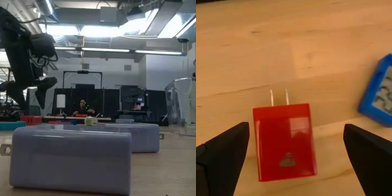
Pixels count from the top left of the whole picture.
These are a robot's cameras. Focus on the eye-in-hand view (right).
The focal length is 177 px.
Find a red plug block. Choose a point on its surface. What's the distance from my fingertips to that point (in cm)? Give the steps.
Where the fingertips would meet: pixel (295, 130), depth ≈ 11.0 cm
Red plug block: pixel (284, 140), depth ≈ 12.7 cm
Forward = object depth - fingertip depth = 12.7 - 11.0 = 1.7 cm
Right of the fingertips ≈ -0.6 cm
Down from the fingertips ≈ 1.0 cm
Total distance = sqrt(forward^2 + right^2 + down^2) = sqrt(1.7^2 + (-0.6)^2 + 1.0^2) = 2.1 cm
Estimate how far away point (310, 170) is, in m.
0.125
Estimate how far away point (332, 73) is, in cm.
17.2
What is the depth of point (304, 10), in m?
0.183
